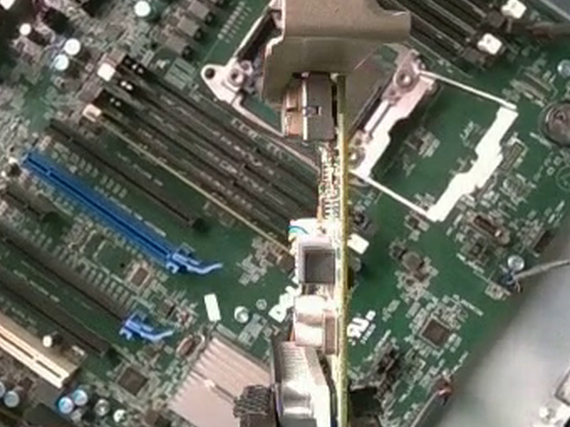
i need the depth for point <9, 307>
Answer: 341 mm
What's the range from the camera to point <116, 325>?
Answer: 339 mm
Where along the depth axis is point <15, 116>, counting from the camera?
Answer: 339 mm
How far away from the viewer does point <544, 138> sit?
Answer: 334 mm
Point <277, 159> is how far from the camera?
Answer: 334 mm
What distance is there between point <116, 325> and point <15, 116>?
Answer: 121 mm
